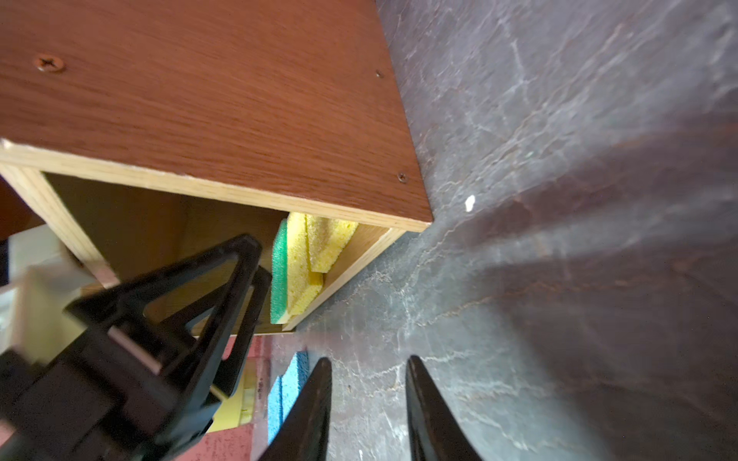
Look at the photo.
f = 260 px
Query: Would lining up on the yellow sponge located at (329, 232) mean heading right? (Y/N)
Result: N
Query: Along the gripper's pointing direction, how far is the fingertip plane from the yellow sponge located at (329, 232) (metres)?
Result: 0.114 m
